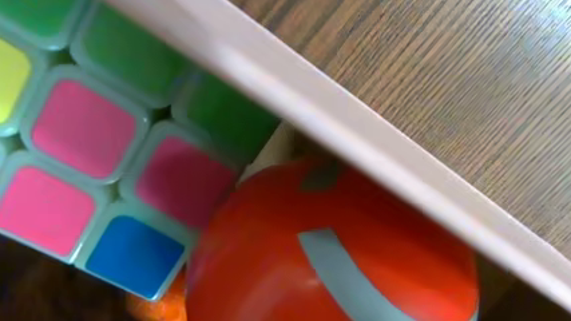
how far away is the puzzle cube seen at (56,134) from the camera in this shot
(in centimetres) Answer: 8.3 centimetres
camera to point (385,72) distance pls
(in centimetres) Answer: 13.9 centimetres
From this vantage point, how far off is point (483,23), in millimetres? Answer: 134 millimetres
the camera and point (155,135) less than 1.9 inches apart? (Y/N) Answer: N
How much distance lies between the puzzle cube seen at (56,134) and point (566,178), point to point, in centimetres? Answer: 16.2 centimetres
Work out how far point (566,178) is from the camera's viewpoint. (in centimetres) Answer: 15.2 centimetres
